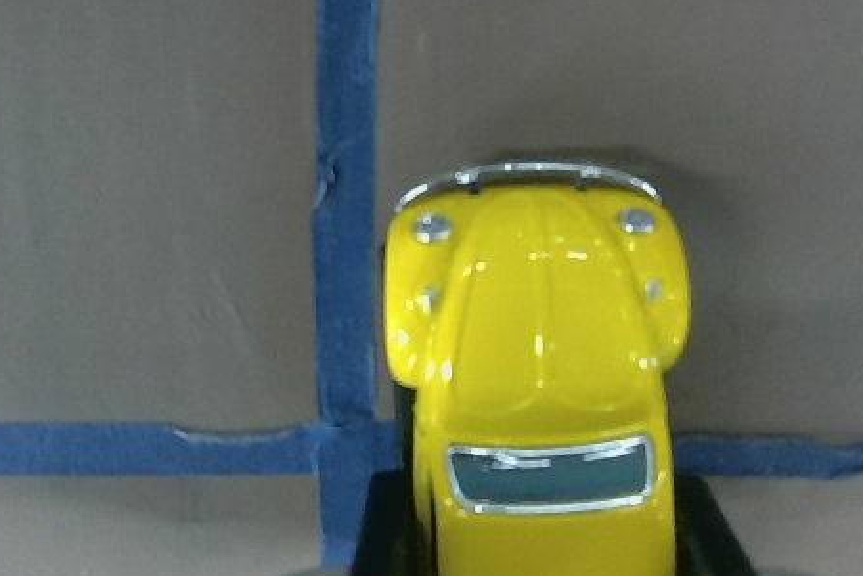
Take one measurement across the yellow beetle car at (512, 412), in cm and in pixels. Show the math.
True size ≈ 3.6 cm
Edges: (414, 412), (664, 412)
Size in pixels = 664 − 414 = 250 px
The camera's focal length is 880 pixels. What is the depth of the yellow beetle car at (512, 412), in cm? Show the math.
Depth = focal length × true size ÷ size in pixels = 880 × 3.6 ÷ 250 = 12.7 cm
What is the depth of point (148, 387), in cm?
15.5
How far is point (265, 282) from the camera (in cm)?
15.4
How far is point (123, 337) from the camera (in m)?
0.153
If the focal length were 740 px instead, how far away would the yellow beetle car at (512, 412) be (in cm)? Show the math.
Depth = focal length × true size ÷ size in pixels = 740 × 3.6 ÷ 250 = 10.7 cm
